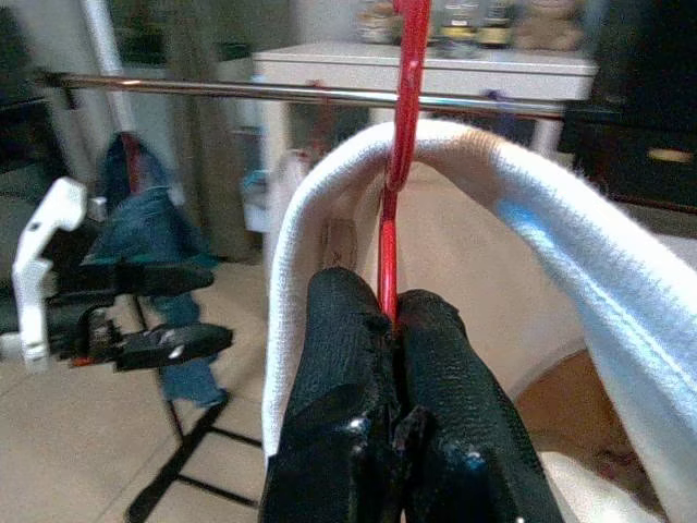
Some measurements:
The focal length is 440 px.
The white shirt at (524,219) sits 8.4 centimetres from the camera.
The estimated distance from the white shirt at (524,219) to the spot at (509,172) is 0.9 centimetres.
The spot at (543,194) sits 8.0 centimetres from the camera.
The picture puts the spot at (194,281) at a depth of 33.8 centimetres.
The distance from the camera to the spot at (534,193) comes out to 8.1 centimetres.
Seen from the camera, the spot at (509,172) lies at a depth of 8.3 centimetres.
The picture puts the spot at (571,22) at a depth of 102.9 centimetres.
